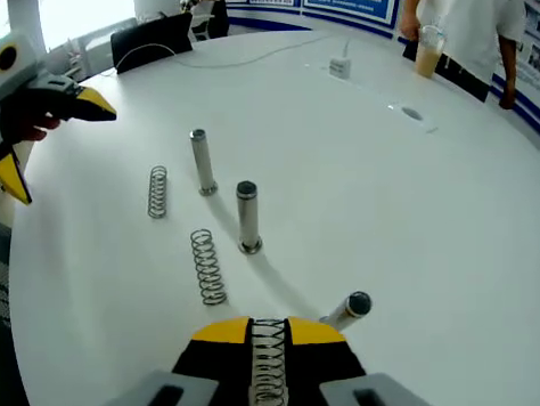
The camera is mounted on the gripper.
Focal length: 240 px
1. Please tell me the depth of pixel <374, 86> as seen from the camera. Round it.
41 cm
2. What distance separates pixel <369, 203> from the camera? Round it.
20 cm
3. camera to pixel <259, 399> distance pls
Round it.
10 cm
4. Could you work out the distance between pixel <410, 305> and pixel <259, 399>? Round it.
12 cm
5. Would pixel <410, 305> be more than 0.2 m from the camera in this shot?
No
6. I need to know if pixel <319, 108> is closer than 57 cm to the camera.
Yes
